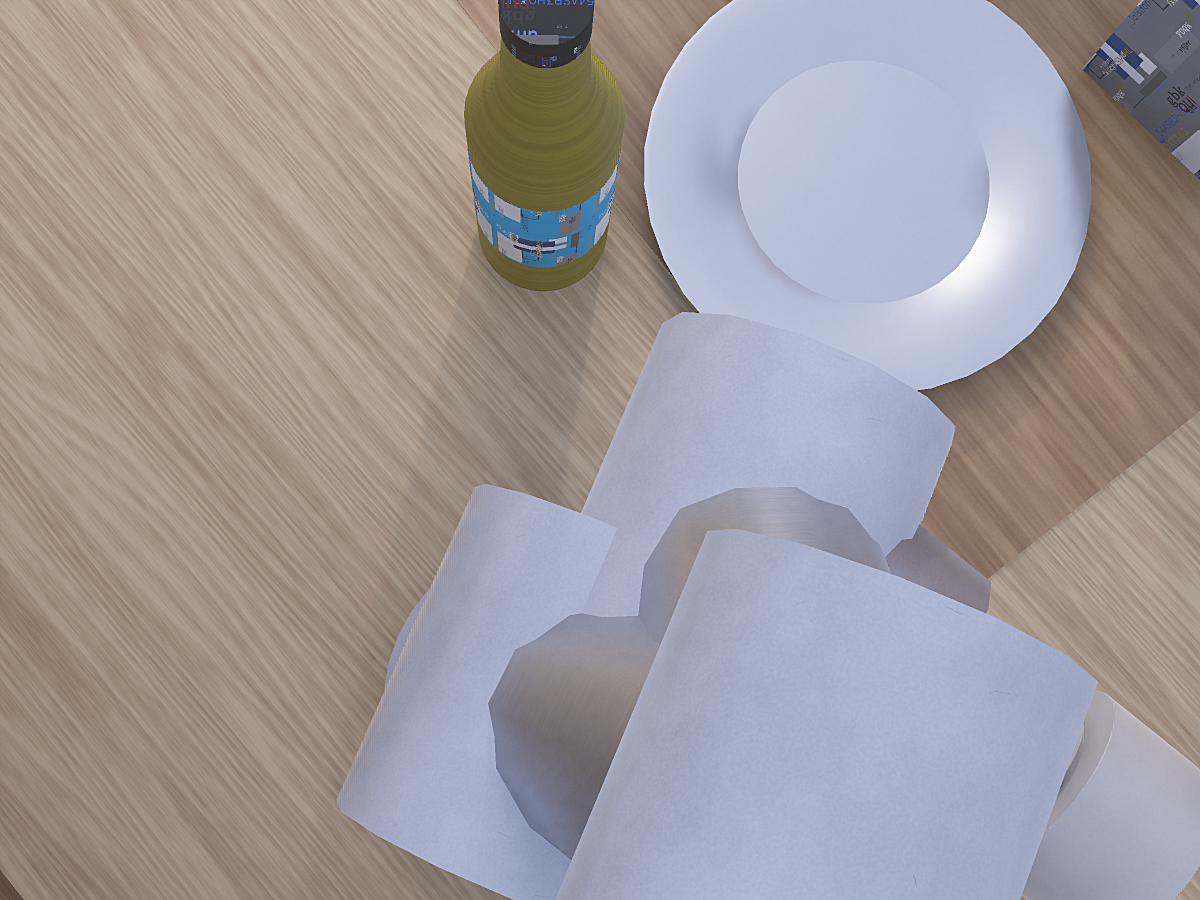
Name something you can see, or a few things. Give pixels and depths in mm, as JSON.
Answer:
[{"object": "bottle", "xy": [544, 145], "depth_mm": 524}]

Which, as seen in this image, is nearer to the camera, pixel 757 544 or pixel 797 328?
pixel 757 544

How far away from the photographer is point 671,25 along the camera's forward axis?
70.6 centimetres

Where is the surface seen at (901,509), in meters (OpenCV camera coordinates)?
(0.093, 0.018, 0.457)

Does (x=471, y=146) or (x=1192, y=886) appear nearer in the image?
(x=471, y=146)

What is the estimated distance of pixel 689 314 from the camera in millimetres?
473

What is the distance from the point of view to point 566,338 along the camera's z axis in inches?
26.78

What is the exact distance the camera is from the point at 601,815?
0.362m

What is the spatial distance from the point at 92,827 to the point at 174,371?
7.96 inches

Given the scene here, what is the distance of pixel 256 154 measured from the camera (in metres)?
0.688

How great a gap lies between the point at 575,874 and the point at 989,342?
1.290 ft

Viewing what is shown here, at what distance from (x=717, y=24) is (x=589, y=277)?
5.25 inches

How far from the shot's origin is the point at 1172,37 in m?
0.643

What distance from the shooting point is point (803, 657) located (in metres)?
0.334

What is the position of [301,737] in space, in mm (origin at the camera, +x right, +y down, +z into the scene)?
(-130, 125, 647)

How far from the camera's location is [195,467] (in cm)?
66.3

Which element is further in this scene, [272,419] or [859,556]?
[272,419]

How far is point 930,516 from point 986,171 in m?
0.166
